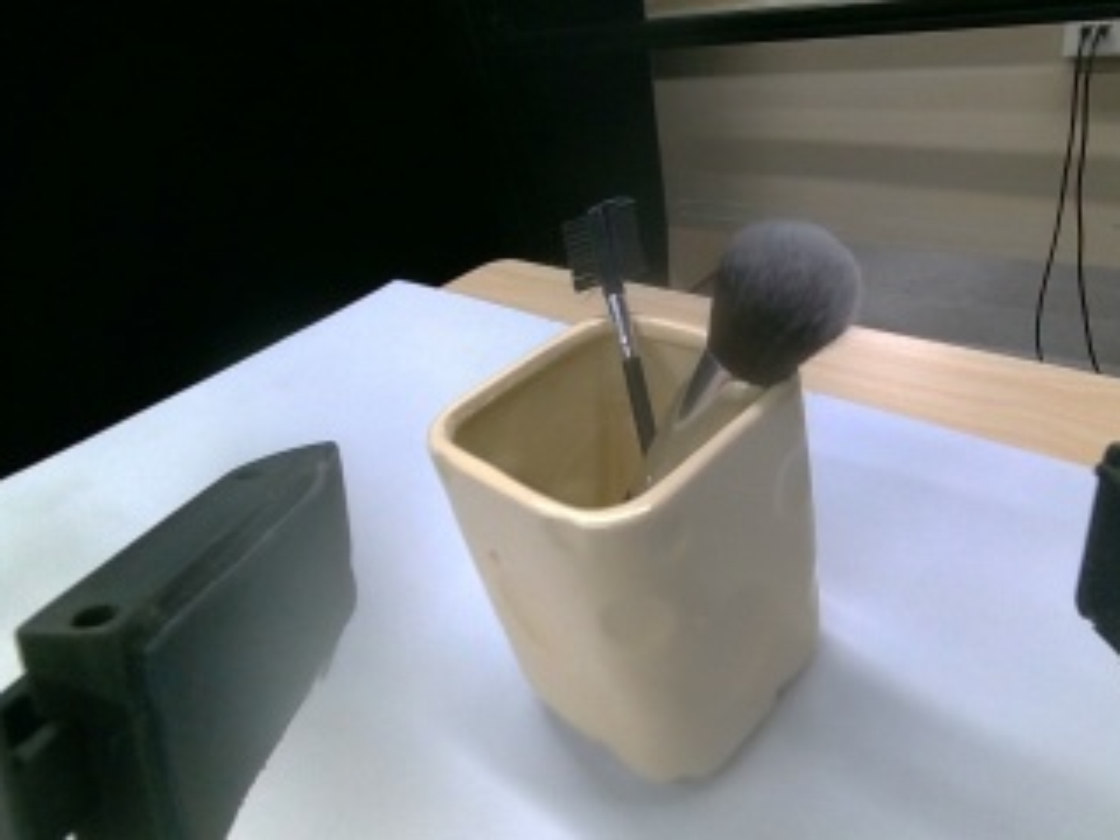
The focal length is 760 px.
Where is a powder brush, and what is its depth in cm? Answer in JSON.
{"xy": [785, 302], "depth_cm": 17.2}
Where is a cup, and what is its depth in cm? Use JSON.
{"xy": [656, 579], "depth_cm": 17.2}
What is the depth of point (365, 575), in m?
0.327
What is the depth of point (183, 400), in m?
0.513
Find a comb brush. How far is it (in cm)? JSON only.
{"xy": [603, 246], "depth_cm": 23.1}
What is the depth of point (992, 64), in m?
1.223
